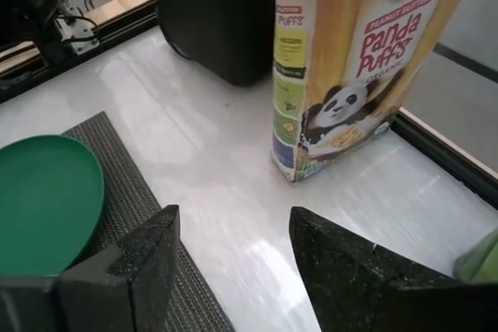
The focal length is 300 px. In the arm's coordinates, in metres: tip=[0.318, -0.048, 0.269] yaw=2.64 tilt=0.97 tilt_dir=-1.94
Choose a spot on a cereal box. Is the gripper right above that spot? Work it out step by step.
Cereal box: pixel (355, 44)
Going straight down, the gripper lands at: (263, 322)
Offset right in the picture ≈ 0.098 m
Offset up in the picture ≈ 0.173 m
Picture right, in the arm's axes = (cos(yaw), sin(yaw)) = (cos(2.64), sin(2.64)) = (-0.877, 0.481)
Picture up, in the arm's axes = (-sin(yaw), cos(yaw)) = (-0.481, -0.877)
Move = offset right · picture right + offset up · picture up = 0.098 · (-0.877, 0.481) + 0.173 · (-0.481, -0.877) = (-0.169, -0.105) m
New position = tip + move = (0.318, -0.048) + (-0.169, -0.105) = (0.149, -0.153) m
Distance to move = √((-0.169)² + (-0.105)²) = 0.199 m
Lined up (within 0.02 m)? 0.199 ≥ 0.02, so no
